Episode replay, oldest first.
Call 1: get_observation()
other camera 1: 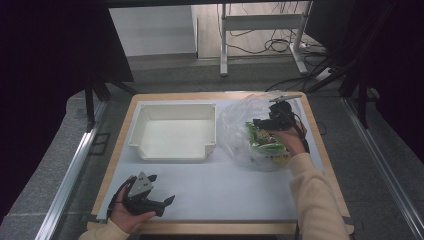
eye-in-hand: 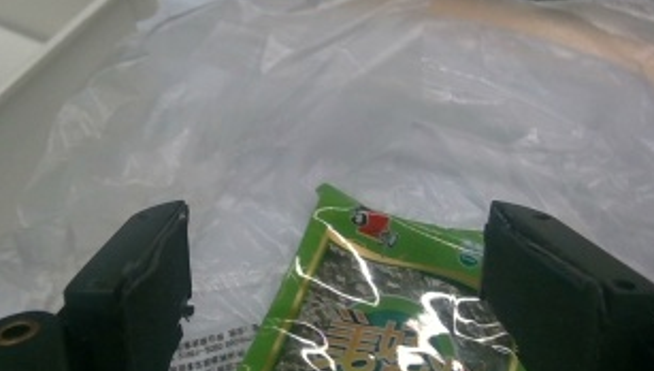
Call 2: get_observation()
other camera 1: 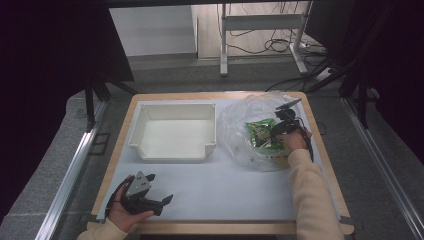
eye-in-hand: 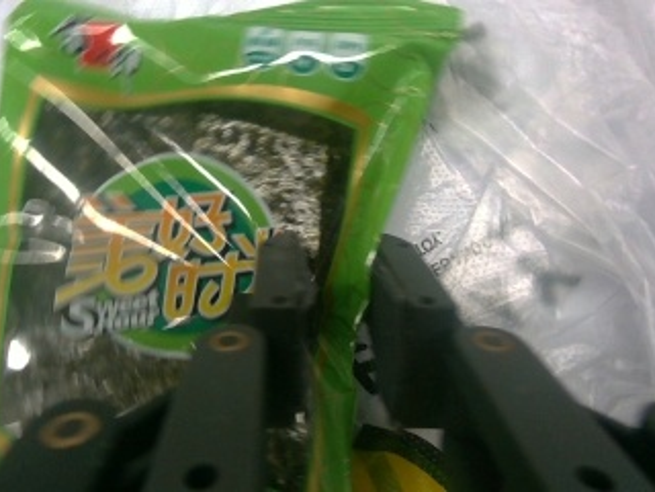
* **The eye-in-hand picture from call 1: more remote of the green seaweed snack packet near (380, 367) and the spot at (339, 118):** The spot at (339, 118).
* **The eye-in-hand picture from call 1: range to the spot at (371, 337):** 17.6 centimetres.
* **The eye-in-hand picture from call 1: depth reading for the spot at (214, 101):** 21.5 centimetres.
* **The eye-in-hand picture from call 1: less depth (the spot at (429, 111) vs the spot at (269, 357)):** The spot at (269, 357).
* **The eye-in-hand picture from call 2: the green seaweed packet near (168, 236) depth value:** 8.7 centimetres.
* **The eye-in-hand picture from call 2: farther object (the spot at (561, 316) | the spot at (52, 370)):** The spot at (561, 316).
